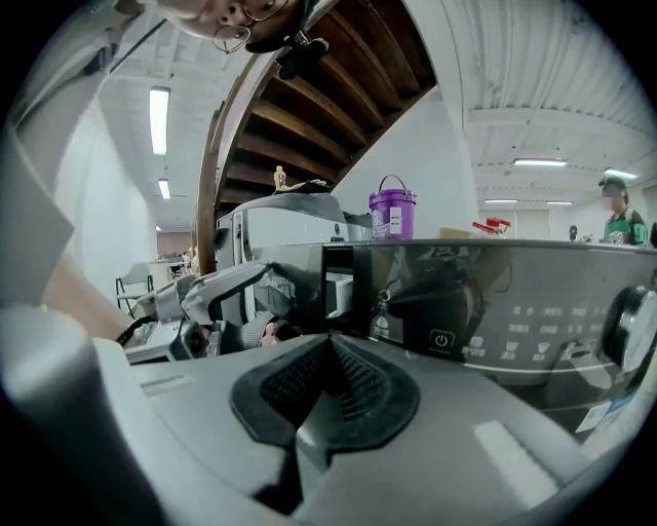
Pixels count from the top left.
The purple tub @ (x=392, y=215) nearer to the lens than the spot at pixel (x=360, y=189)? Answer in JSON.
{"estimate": true}

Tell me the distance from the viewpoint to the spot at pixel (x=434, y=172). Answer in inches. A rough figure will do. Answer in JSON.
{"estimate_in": 46}

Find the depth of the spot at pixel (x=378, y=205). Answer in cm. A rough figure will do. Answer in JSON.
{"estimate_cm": 49}

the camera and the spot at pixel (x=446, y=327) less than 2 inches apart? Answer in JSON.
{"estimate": false}

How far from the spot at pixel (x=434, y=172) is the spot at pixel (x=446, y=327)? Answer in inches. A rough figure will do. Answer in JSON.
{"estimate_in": 63}

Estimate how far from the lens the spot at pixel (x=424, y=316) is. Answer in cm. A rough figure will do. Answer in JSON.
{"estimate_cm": 11}

